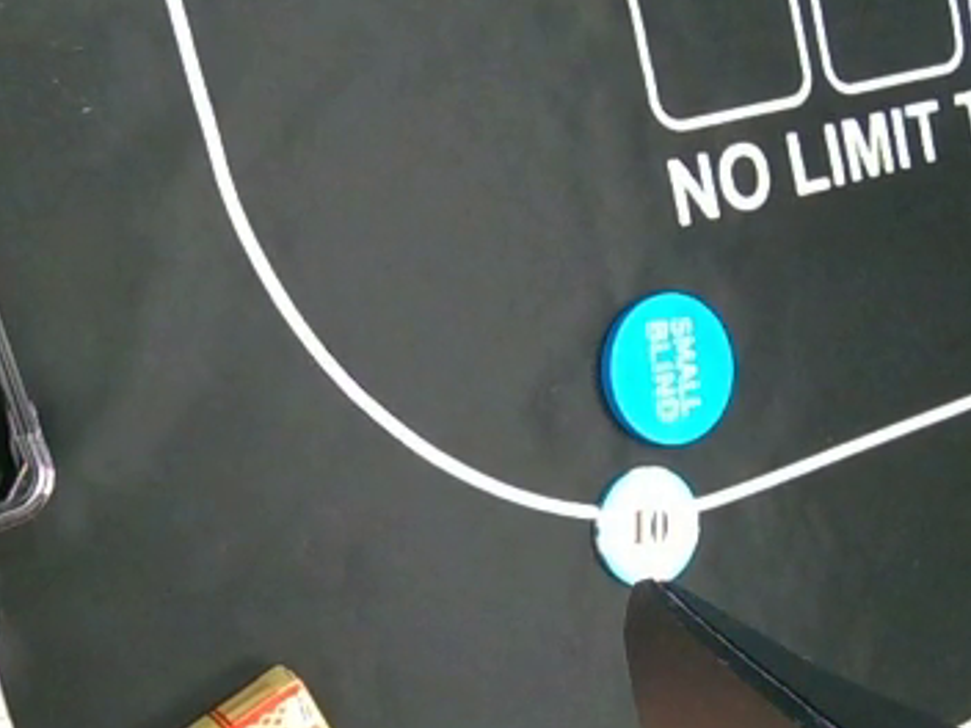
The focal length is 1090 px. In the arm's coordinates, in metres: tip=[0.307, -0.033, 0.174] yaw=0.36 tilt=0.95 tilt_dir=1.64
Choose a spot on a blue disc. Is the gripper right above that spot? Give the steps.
Blue disc: pixel (668, 351)
Where the gripper would land: (115, 545)
Gap right in the image ≈ 0.180 m
Gap up in the image ≈ 0.061 m
Image right, in the arm's axes = (cos(yaw), sin(yaw)) = (cos(0.36), sin(0.36)) = (0.936, 0.352)
Image up, in the arm's axes = (-sin(yaw), cos(yaw)) = (-0.352, 0.936)
Move = gap right × image right + gap up × image up = 0.180 × (0.936, 0.352) + 0.061 × (-0.352, 0.936) = (0.147, 0.120) m
New position = tip + move = (0.307, -0.033) + (0.147, 0.120) = (0.454, 0.087) m
Length of the move = √(0.147² + 0.120²) = 0.190 m
Lined up (within 0.02 m)? 0.190 ≥ 0.02, so no
